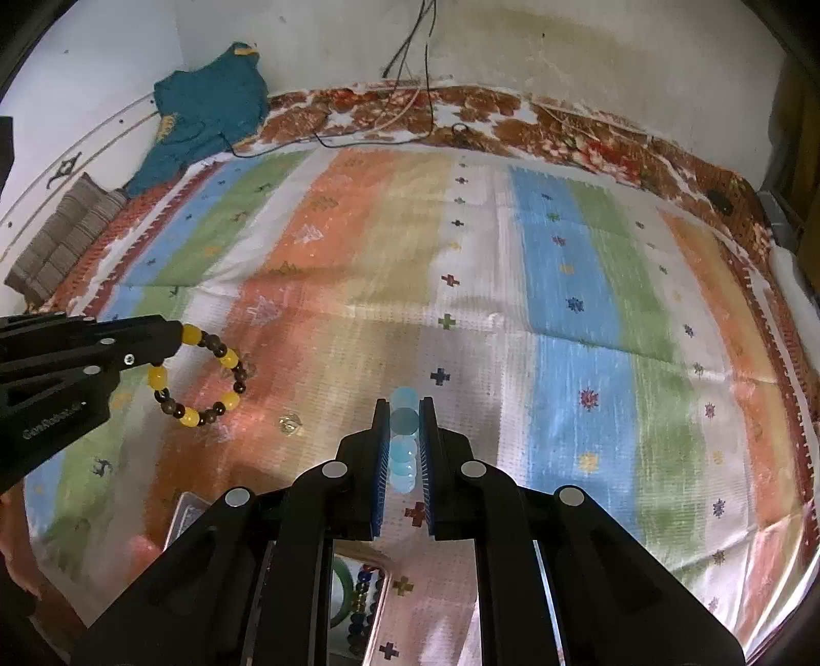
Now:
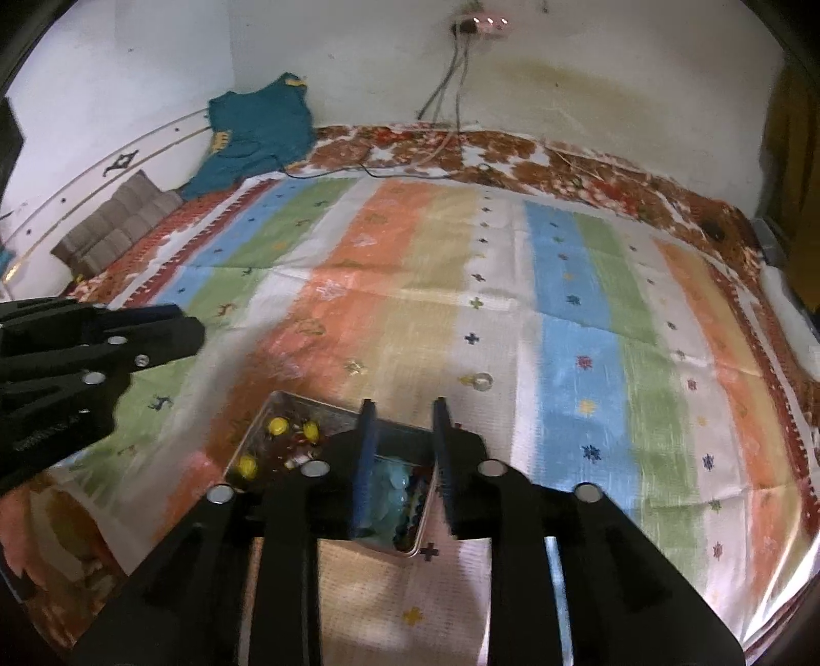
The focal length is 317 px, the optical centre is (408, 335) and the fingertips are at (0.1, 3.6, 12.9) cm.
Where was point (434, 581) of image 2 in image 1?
out of view
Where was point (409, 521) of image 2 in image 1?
[363, 620]
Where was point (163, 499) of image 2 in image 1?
[119, 581]
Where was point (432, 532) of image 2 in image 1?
[391, 631]
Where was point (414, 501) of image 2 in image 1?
[369, 599]
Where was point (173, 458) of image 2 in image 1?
[121, 538]
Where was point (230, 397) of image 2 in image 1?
[158, 471]
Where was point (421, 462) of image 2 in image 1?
[372, 559]
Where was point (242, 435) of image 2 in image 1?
[171, 519]
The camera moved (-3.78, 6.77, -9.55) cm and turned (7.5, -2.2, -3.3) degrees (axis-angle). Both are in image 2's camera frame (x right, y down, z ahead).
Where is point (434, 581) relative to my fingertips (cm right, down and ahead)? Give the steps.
In image 1: out of view, so can't triangulate
Depth ≈ 18.1 cm
Right of the camera ≈ 1.9 cm
Down from the camera ≈ 18.2 cm
Offset = (right, down, depth) − fingertips = (1.9, 18.2, 18.1) − (0.1, 3.6, 12.9) = (1.8, 14.6, 5.2) cm
Between the fingers? no
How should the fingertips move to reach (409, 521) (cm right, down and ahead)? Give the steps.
In image 1: (363, 620)
Lens distortion: too large to triangulate
Depth ≈ 21.7 cm
Right of the camera ≈ 0.0 cm
Down from the camera ≈ 14.6 cm
Offset = (right, down, depth) − fingertips = (0.0, 14.6, 21.7) − (0.1, 3.6, 12.9) = (-0.1, 11.0, 8.8) cm
Between the fingers? no
